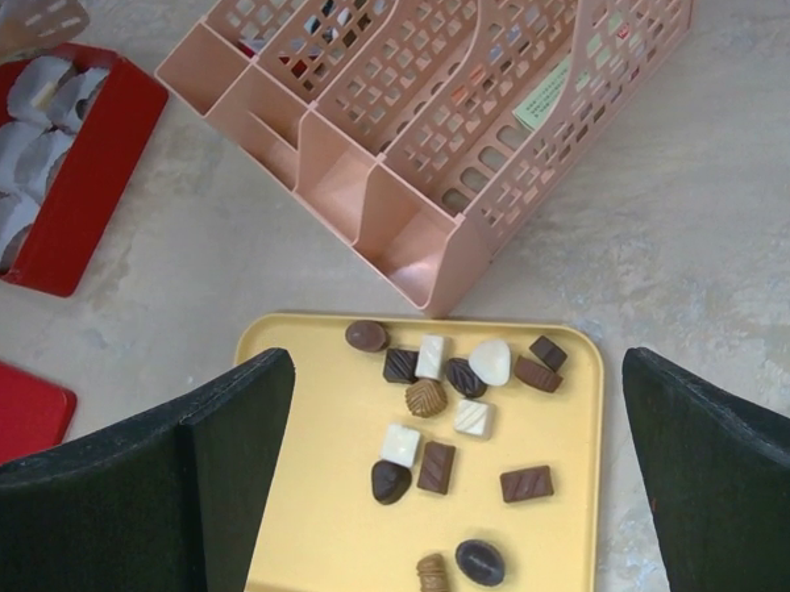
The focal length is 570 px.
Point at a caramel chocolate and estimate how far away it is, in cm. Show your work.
Pixel: (539, 376)
Edges: (515, 366), (558, 385)
Size in the image = sqrt((558 - 515)^2 + (385 - 366)^2) = 47 px
Actual size ≈ 3.3 cm
Distance = focal length * actual size / size in the image = 570 * 3.3 / 47 = 40.0 cm
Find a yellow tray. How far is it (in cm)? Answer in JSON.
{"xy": [341, 547], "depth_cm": 43.3}
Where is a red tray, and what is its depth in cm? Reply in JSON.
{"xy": [120, 123], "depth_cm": 56.7}
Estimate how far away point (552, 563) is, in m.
0.39
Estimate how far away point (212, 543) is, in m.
0.10
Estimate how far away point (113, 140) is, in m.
0.57
